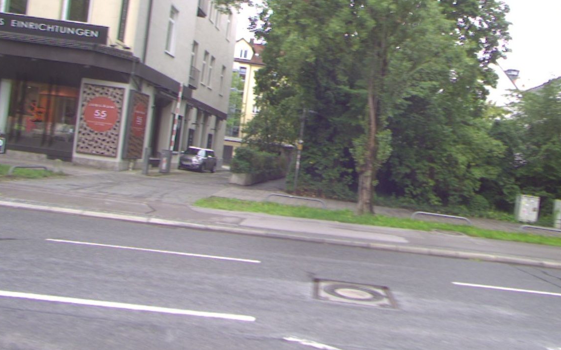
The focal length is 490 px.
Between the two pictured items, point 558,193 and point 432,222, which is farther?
point 558,193

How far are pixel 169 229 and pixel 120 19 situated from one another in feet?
44.5

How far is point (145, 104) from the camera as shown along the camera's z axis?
22.2 meters

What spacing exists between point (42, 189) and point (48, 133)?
1080cm

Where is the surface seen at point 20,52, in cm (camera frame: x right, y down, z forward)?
(-993, -457, 2002)

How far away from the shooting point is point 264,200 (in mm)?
16556

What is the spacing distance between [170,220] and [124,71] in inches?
455

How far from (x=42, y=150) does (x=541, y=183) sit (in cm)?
2142

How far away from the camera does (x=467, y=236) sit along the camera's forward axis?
12951mm

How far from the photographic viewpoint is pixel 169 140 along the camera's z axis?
26.3 meters

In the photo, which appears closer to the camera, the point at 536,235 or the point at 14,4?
the point at 536,235

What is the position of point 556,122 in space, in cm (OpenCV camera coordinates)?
(1210, -222, 2017)

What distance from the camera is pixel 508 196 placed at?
19.9 meters

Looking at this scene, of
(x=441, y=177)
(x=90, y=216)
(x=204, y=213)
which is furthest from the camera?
(x=441, y=177)

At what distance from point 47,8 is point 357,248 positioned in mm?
17698

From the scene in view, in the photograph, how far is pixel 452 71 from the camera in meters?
19.9

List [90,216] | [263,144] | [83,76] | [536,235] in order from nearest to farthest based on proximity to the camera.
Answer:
[90,216] < [536,235] < [83,76] < [263,144]

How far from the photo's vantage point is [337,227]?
12004 mm

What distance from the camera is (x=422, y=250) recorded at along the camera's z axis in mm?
10292

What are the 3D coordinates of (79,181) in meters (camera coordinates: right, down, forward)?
(-6.16, 0.18, 16.02)

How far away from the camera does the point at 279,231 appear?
1079 cm

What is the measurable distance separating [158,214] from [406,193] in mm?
14076

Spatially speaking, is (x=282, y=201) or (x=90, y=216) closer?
(x=90, y=216)
